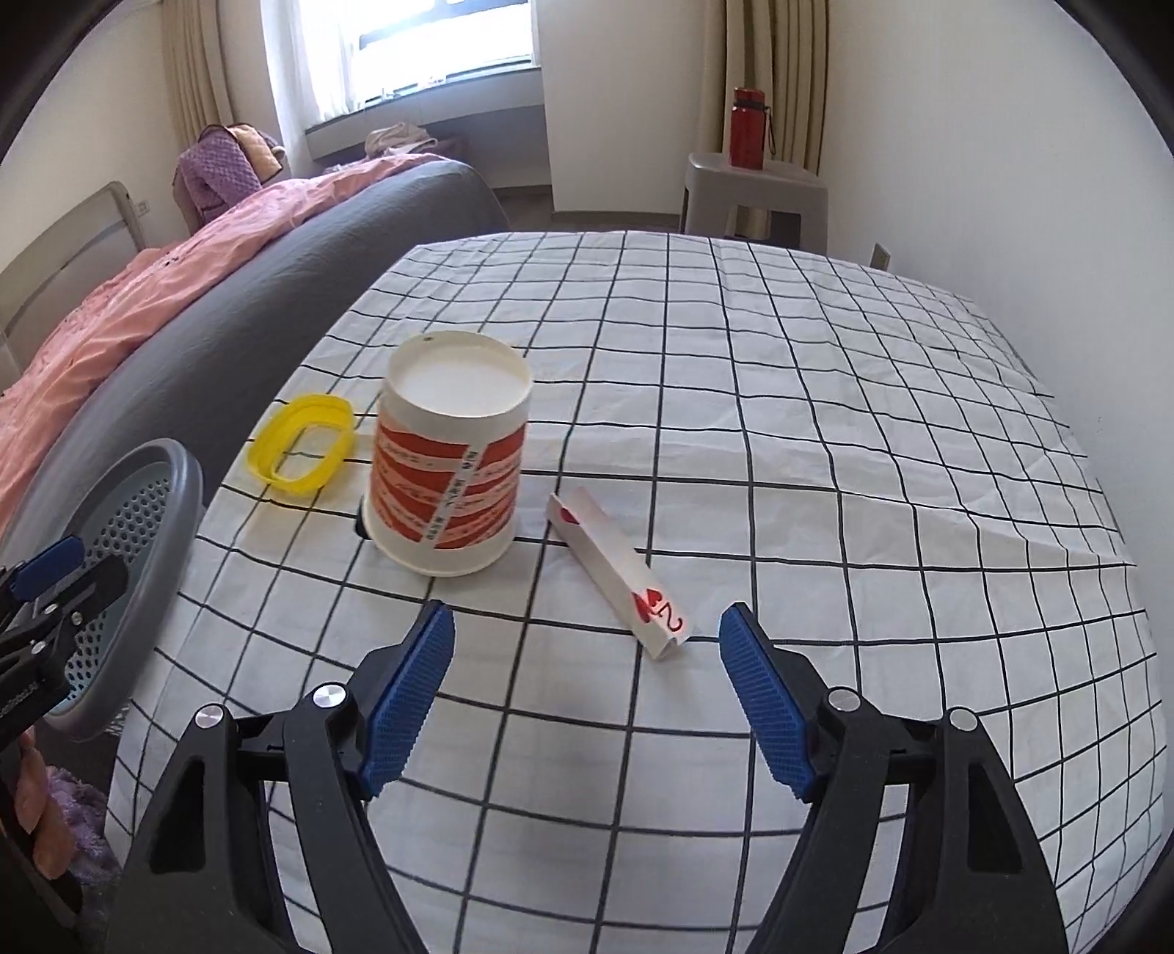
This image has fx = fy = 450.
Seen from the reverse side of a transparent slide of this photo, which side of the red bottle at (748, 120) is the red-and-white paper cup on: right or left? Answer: Right.
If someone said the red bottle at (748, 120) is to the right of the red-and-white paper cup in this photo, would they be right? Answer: Yes.
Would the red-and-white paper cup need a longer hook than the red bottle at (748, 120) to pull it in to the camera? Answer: No.
